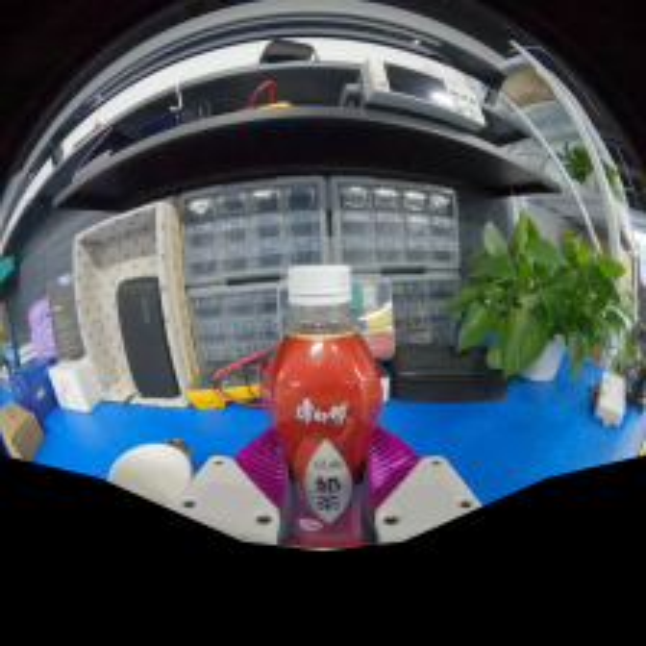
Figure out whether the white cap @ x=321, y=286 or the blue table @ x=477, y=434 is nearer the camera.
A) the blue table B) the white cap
B) the white cap
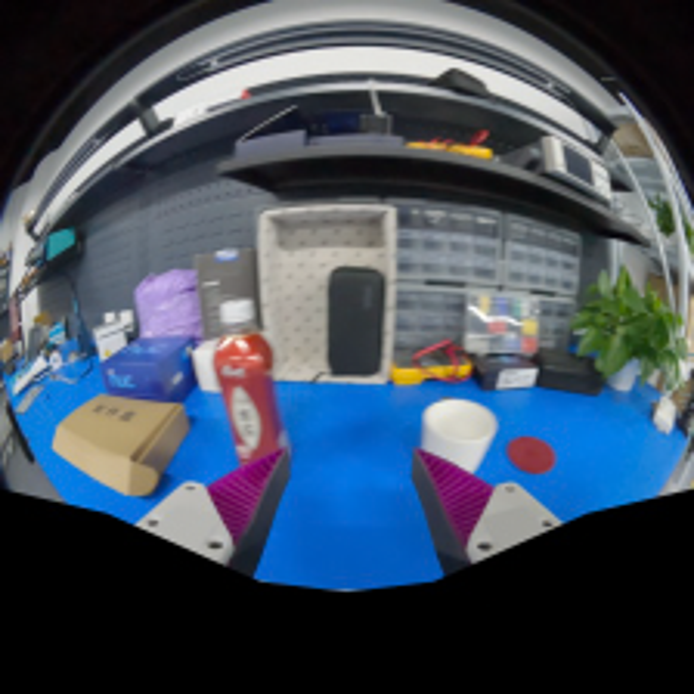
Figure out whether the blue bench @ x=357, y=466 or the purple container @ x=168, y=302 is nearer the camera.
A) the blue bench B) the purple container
A) the blue bench
